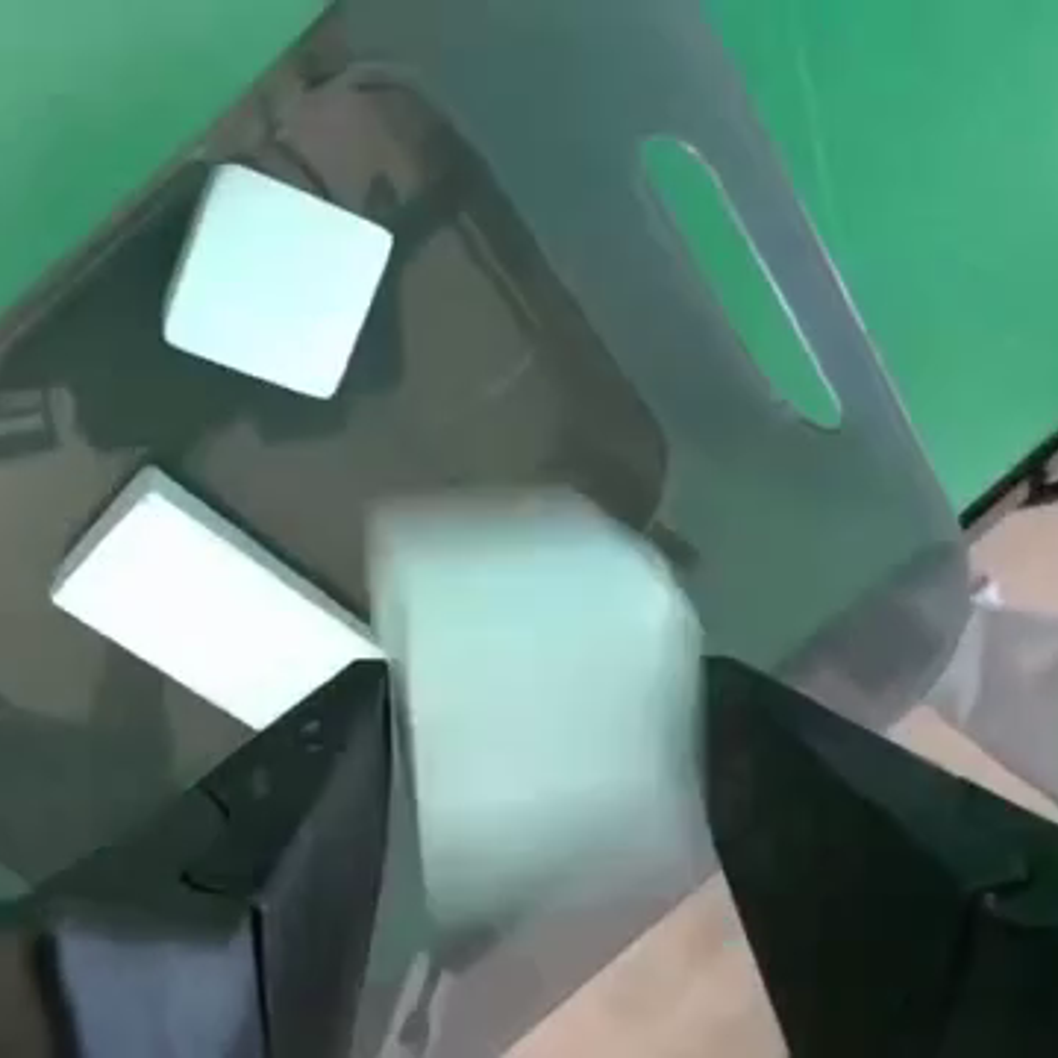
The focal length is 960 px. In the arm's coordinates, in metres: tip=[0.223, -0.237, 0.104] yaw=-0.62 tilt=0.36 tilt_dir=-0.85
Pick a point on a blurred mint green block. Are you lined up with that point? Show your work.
Blurred mint green block: at (536, 706)
Spot straight below the gripper: (536, 704)
Error right in the picture ≈ -0.006 m
Error up in the picture ≈ 0.010 m
Picture right, in the arm's axes = (cos(yaw), sin(yaw)) = (cos(-0.62), sin(-0.62)) = (0.814, -0.581)
Picture up, in the arm's axes = (-sin(yaw), cos(yaw)) = (0.581, 0.814)
Move = error right × picture right + error up × picture up = -0.006 × (0.814, -0.581) + 0.010 × (0.581, 0.814) = (0.001, 0.012) m
New position = tip + move = (0.223, -0.237) + (0.001, 0.012) = (0.224, -0.225) m
Distance to move = √(0.001² + 0.012²) = 0.012 m
Lined up (within 0.02 m)? 0.012 < 0.02, so yes
